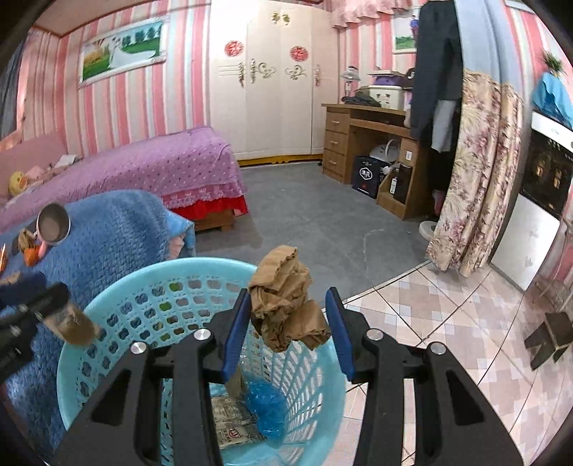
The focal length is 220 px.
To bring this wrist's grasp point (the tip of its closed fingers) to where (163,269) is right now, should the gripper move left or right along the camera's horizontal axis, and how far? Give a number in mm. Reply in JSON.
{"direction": "left", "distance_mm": 138}

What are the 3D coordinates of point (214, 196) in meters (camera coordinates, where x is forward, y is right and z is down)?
(1.041, -0.358, -0.191)

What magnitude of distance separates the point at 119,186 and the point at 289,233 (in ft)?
3.121

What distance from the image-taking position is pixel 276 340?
0.108 meters

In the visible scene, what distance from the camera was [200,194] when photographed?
3.320 feet

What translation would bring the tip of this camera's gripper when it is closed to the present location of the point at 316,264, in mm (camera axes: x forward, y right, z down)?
(890, 135, 97)

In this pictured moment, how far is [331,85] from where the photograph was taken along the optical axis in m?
2.282

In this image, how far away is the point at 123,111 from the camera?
6.313ft

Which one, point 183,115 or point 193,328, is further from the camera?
point 183,115

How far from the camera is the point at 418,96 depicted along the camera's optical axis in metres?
0.884

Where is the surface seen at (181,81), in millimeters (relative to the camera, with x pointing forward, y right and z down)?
(2083, -1359, -1977)

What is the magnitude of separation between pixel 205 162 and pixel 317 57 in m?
2.252

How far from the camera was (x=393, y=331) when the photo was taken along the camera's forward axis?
2.237 ft

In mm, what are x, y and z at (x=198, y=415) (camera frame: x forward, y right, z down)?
(39, -23, 46)

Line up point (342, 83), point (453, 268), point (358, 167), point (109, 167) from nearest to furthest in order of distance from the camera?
1. point (109, 167)
2. point (453, 268)
3. point (358, 167)
4. point (342, 83)

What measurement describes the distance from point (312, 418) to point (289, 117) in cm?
268.7

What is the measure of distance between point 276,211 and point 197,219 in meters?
0.546

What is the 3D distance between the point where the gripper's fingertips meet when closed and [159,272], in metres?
0.166

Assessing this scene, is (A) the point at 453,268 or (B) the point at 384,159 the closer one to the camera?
(A) the point at 453,268

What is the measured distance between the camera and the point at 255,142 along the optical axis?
7.703ft

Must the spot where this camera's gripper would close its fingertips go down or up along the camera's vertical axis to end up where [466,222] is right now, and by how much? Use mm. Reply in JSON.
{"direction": "up", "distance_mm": 94}

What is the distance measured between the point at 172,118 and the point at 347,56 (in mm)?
2386

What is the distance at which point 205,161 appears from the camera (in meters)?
0.952

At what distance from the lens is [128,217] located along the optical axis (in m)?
0.361

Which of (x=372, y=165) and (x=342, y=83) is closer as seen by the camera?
(x=372, y=165)

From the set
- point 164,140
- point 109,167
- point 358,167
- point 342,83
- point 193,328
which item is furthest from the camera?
point 342,83

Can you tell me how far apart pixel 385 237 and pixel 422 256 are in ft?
0.828
